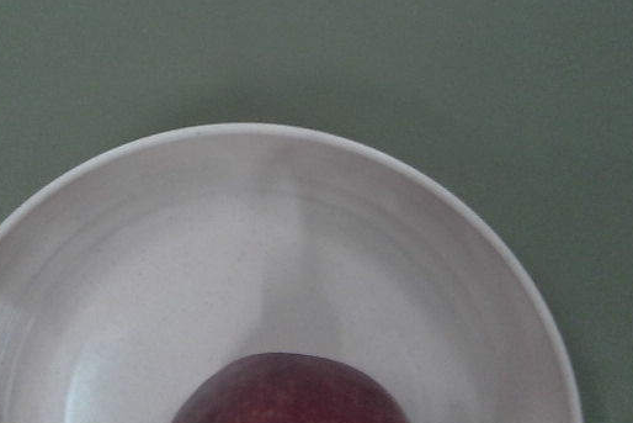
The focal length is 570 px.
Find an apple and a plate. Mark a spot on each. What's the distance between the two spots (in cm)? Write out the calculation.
Apple: at (272, 401), depth ≈ 13.4 cm
Plate: at (196, 248), depth ≈ 18.9 cm
Gap in the image plane ≈ 3.6 cm
Depth gap = 18.9 - 13.4 = 5.5 cm
Straight-line distance = sqrt(gap in the image plane^2 + depth gap^2) = sqrt(3.6^2 + 5.5^2) = 6.6 cm
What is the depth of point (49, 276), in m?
0.185
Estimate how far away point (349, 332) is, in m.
0.187
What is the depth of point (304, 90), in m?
0.194
